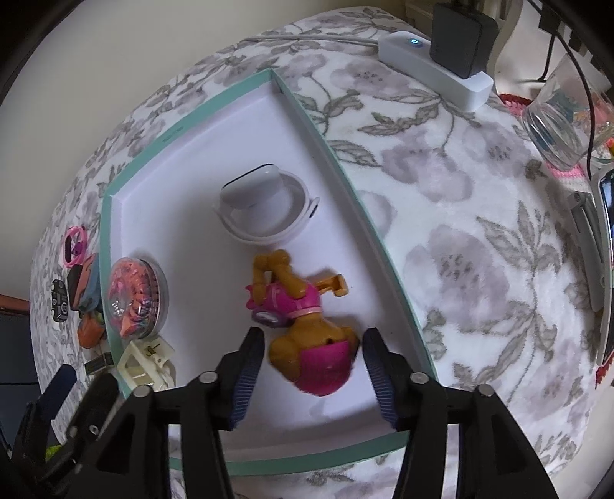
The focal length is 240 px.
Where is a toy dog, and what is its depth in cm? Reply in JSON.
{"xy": [307, 338], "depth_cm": 10.2}
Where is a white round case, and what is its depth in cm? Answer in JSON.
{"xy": [265, 207], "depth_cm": 16.1}
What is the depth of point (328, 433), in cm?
12.8
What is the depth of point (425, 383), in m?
0.069
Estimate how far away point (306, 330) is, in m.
0.105
